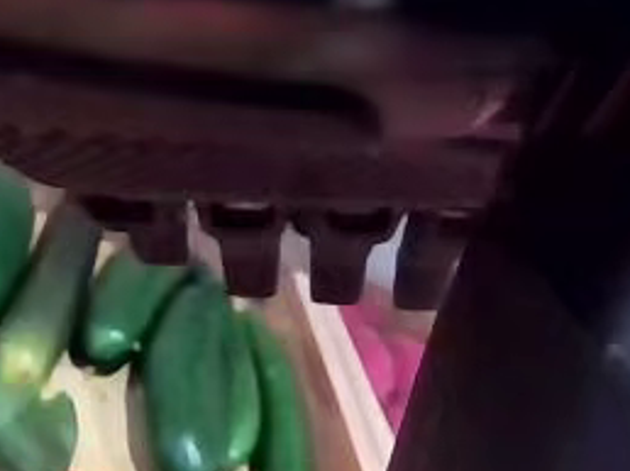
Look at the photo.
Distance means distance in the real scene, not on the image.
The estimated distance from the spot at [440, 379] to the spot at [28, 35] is 39 mm.
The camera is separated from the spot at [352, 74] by 55 mm.
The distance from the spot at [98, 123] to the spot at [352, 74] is 22 mm.
